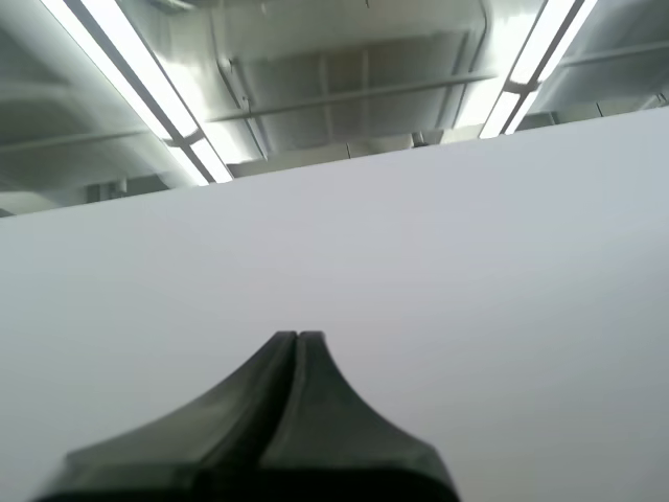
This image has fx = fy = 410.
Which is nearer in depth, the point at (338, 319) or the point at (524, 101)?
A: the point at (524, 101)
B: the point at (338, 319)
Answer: B: the point at (338, 319)
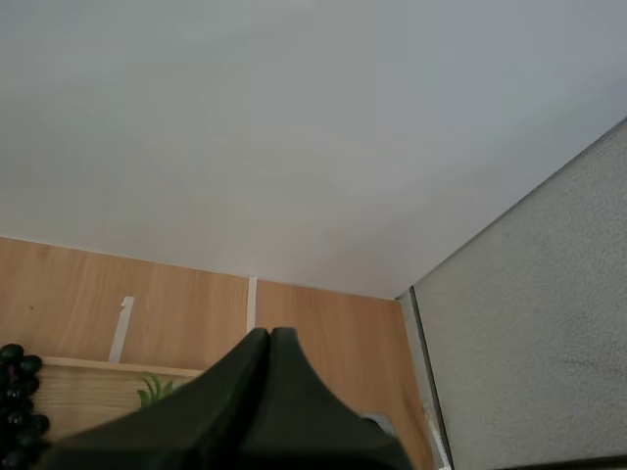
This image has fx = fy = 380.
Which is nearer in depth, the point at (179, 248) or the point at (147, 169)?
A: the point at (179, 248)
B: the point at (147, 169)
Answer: B: the point at (147, 169)
